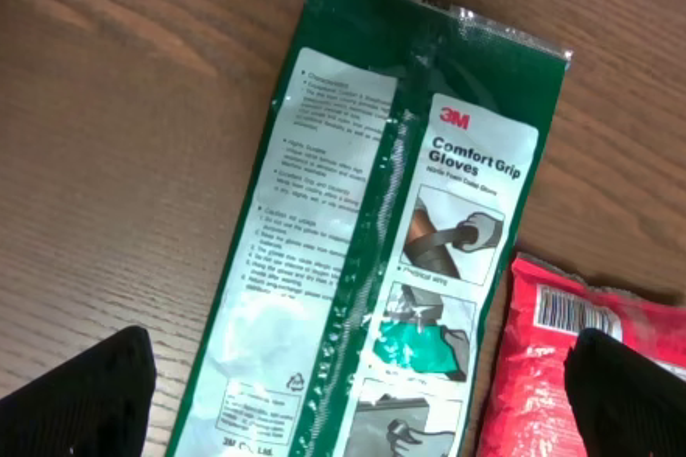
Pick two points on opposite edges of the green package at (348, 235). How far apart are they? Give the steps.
Physical size ≈ 13.0 cm
Endpoints: (245, 205), (498, 280)
Apparent size = √((498 − 245)² + (280 − 205)²) = 264 px
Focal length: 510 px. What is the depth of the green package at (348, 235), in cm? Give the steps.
Depth = focal length × physical size ÷ apparent size = 510 × 13.0 ÷ 264 = 25.1 cm
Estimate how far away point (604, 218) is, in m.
0.28
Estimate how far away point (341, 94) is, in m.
0.24
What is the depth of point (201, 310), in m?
0.24
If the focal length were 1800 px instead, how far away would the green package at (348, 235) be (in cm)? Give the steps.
Depth = focal length × physical size ÷ apparent size = 1800 × 13.0 ÷ 264 = 88.6 cm
